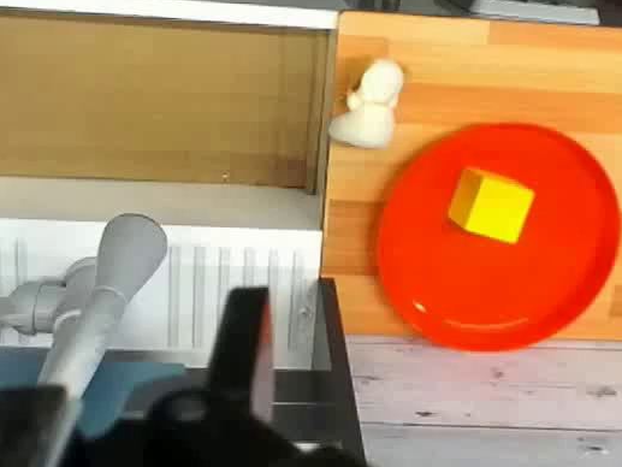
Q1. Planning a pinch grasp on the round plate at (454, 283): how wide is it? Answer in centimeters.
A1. I'd say 19.0 cm.

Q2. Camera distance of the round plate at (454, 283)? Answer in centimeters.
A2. That's 69.8 cm.

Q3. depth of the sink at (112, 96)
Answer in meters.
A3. 0.710 m.

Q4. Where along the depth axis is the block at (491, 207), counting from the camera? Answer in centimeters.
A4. Maybe 65.5 cm.

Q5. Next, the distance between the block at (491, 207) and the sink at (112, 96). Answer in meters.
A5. ~0.315 m

